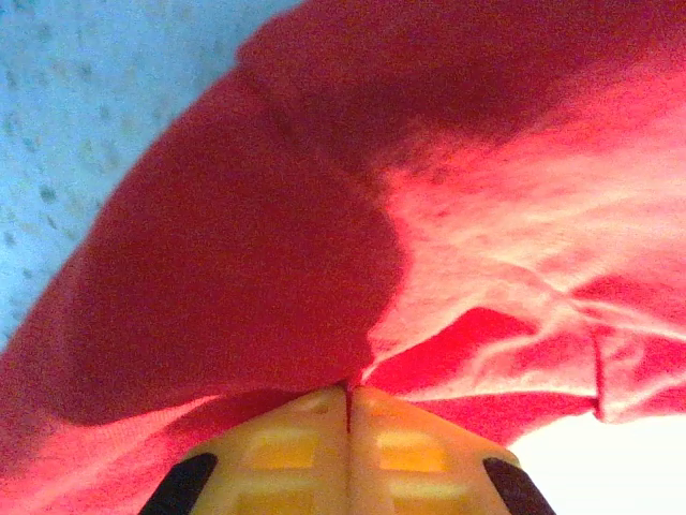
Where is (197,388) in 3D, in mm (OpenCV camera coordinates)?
(-33, 30, 96)

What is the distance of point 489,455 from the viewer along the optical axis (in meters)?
0.063

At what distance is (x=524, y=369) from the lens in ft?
0.365

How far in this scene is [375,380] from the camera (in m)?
0.105

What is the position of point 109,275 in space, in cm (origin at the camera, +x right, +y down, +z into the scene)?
(-4.8, 0.4, 8.5)

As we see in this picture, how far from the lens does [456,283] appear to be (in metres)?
0.099

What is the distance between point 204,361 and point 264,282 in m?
0.023

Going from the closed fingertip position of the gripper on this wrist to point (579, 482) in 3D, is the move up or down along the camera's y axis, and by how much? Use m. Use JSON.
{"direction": "down", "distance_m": 0.040}

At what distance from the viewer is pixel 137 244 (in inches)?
3.29

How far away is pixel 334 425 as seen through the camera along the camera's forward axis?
0.235ft

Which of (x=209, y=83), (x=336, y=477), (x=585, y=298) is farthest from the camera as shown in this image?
(x=585, y=298)

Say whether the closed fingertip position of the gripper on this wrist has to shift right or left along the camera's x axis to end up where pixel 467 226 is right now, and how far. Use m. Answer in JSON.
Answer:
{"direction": "right", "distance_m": 0.027}

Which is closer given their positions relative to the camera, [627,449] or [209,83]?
[209,83]

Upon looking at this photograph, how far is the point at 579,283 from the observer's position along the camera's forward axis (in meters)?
0.104

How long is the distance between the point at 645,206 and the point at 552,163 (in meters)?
0.027

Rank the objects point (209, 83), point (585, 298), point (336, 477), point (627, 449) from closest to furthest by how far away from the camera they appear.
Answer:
point (336, 477) < point (209, 83) < point (585, 298) < point (627, 449)

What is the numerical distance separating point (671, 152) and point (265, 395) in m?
0.106

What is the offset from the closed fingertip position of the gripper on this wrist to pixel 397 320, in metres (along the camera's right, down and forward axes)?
(0.012, -0.019, 0.006)

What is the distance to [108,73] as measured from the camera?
0.076 m

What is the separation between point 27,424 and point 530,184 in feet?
0.409

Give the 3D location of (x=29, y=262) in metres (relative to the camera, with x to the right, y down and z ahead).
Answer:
(-0.066, 0.001, 0.087)

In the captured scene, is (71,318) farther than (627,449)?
No

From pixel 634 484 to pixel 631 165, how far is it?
11.4 cm

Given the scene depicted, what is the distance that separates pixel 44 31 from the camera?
72 mm

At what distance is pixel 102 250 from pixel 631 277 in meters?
0.123

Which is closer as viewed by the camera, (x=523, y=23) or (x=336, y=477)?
(x=336, y=477)

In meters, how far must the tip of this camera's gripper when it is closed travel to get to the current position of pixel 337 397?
0.013
